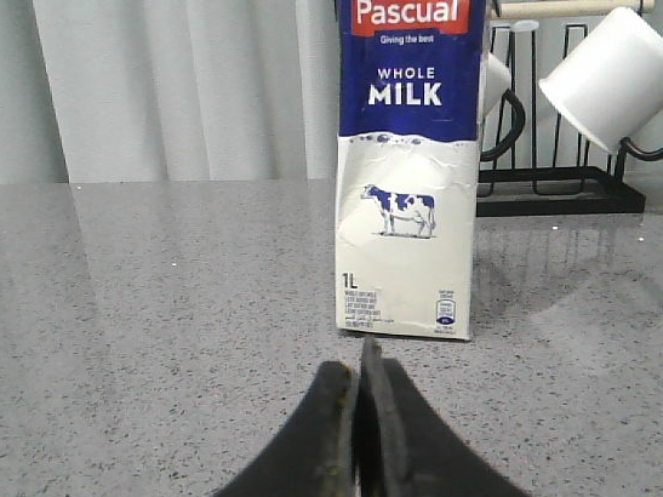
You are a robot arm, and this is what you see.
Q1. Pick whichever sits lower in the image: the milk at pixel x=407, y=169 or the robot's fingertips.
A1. The robot's fingertips.

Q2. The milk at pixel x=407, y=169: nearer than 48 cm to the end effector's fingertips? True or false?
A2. True.

